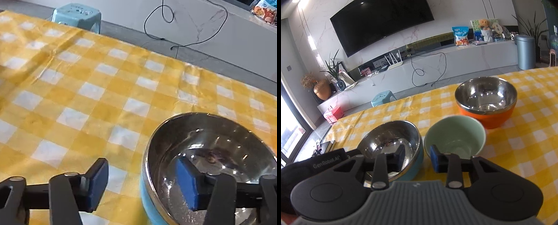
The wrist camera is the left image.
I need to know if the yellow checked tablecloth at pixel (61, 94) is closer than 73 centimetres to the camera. Yes.
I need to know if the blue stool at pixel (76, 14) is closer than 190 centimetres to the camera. Yes.
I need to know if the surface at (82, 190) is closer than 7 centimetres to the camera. No.
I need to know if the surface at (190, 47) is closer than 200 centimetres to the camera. Yes.
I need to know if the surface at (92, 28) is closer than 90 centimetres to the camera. No.
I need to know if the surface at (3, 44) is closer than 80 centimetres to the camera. Yes.
